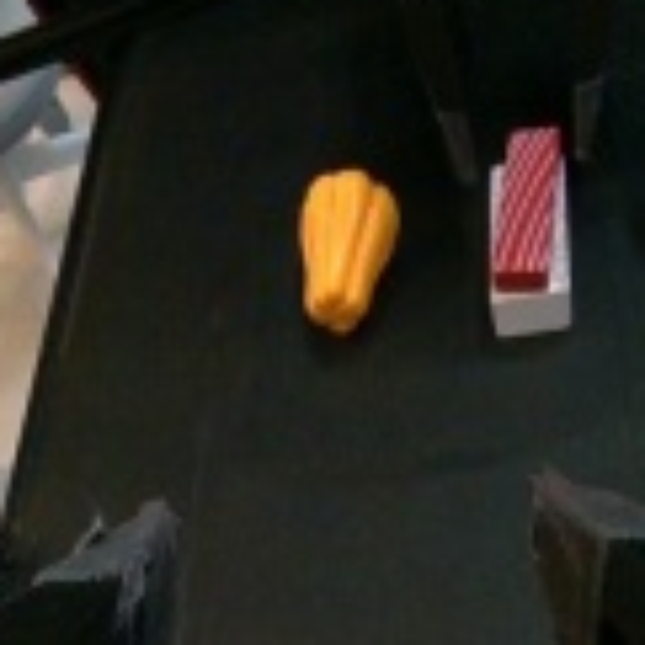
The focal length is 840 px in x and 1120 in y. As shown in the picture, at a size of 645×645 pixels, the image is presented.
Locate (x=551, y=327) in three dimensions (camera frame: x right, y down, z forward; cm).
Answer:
(11.7, 0.3, 43.1)

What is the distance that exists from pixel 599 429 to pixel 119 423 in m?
0.270

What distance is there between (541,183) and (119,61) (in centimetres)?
39.5

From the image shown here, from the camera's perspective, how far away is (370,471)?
423 millimetres

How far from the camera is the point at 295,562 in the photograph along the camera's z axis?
0.410 metres

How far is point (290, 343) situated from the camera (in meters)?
0.484

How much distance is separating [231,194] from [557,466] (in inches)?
10.68

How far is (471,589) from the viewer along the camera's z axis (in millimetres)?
375

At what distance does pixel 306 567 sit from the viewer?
40.6cm

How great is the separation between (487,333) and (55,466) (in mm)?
256

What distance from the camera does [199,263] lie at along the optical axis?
544 millimetres

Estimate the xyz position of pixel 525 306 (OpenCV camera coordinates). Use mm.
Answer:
(103, -5, 429)

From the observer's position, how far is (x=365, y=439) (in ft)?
1.426

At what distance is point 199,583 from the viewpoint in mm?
419

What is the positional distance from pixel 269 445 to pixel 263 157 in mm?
184

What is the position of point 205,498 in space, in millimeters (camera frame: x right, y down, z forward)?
(-63, 71, 446)

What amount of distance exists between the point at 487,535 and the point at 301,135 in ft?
0.890

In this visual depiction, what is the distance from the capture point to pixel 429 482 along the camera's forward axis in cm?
41.0
